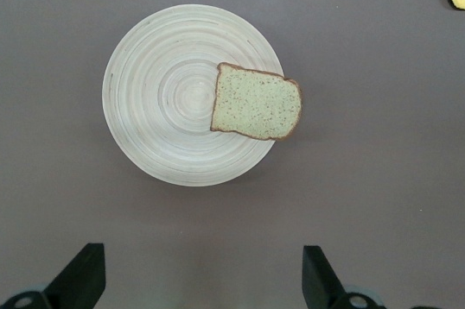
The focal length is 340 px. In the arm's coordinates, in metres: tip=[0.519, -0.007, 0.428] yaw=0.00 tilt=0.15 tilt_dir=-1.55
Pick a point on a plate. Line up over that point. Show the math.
Plate: pixel (159, 82)
Where the gripper would land: (219, 104)
Gap right in the picture: about -0.100 m
Gap up in the picture: about 0.037 m
Picture right, in the arm's axes = (cos(yaw), sin(yaw)) = (cos(0.00), sin(0.00)) = (1.000, 0.000)
Picture up, in the arm's axes = (-sin(yaw), cos(yaw)) = (0.000, 1.000)
Move = gap right * picture right + gap up * picture up = -0.100 * (1.000, 0.000) + 0.037 * (0.000, 1.000) = (-0.100, 0.037) m
Goal = tip + move = (0.519, -0.007) + (-0.100, 0.037) = (0.419, 0.030) m
Length of the move = sqrt((-0.100)^2 + 0.037^2) = 0.107 m
Lined up before the move (within 0.02 m)? 0.107 >= 0.02, so no
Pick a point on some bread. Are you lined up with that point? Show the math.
Bread: pixel (257, 104)
Where the gripper would land: (219, 104)
Gap right in the picture: about 0.061 m
Gap up in the picture: about 0.004 m
Picture right, in the arm's axes = (cos(yaw), sin(yaw)) = (cos(0.00), sin(0.00)) = (1.000, 0.000)
Picture up, in the arm's axes = (-sin(yaw), cos(yaw)) = (0.000, 1.000)
Move = gap right * picture right + gap up * picture up = 0.061 * (1.000, 0.000) + 0.004 * (0.000, 1.000) = (0.061, 0.004) m
Goal = tip + move = (0.519, -0.007) + (0.061, 0.004) = (0.580, -0.003) m
Length of the move = sqrt(0.061^2 + 0.004^2) = 0.061 m
Lined up (within 0.02 m)? 0.061 >= 0.02, so no
